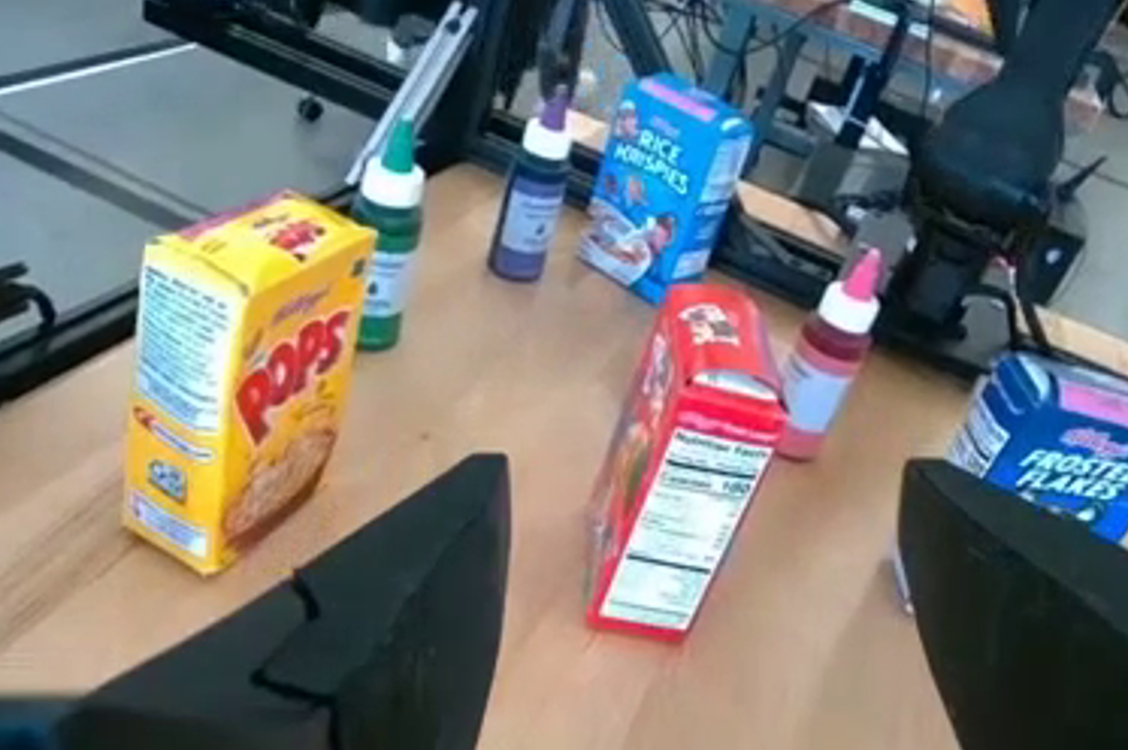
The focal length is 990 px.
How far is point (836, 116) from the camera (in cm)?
332.6
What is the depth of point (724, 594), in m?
0.426
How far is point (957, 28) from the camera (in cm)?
186.9
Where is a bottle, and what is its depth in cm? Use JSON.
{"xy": [391, 182], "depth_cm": 45.7}
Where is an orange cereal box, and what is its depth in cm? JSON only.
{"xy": [249, 279], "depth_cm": 30.2}
